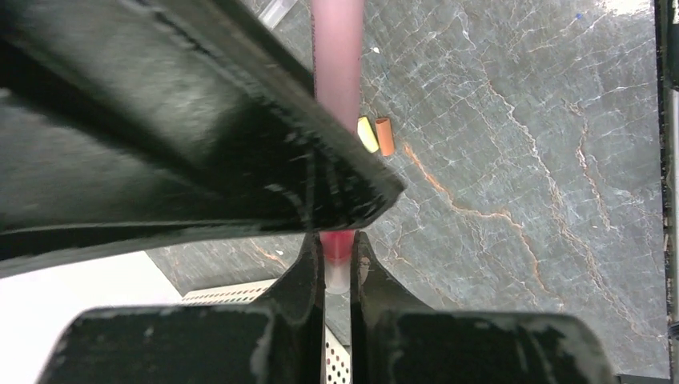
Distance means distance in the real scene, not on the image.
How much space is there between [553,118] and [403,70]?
0.112 meters

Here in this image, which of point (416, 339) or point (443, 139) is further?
point (443, 139)

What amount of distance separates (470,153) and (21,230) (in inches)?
10.64

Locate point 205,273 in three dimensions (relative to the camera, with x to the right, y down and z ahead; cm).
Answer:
(-22.9, 13.2, 56.6)

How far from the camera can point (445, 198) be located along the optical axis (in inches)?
12.13

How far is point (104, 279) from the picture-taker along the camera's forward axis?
1.907 feet

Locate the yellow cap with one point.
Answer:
[367,134]

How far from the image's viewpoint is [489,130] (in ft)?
0.855

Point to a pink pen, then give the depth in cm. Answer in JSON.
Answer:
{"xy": [337, 64], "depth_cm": 7.7}

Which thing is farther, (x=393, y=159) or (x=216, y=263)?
(x=216, y=263)

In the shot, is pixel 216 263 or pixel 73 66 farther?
pixel 216 263

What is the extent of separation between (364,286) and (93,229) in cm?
5.9

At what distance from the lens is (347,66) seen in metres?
0.078

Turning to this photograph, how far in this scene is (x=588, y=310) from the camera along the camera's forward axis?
12.38 inches

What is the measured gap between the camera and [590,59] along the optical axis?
213mm

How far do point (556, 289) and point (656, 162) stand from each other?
0.139 metres

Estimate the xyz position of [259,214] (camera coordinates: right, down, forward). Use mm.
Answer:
(-18, 4, 72)

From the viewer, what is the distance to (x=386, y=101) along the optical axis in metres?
0.280

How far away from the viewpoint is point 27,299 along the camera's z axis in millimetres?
498
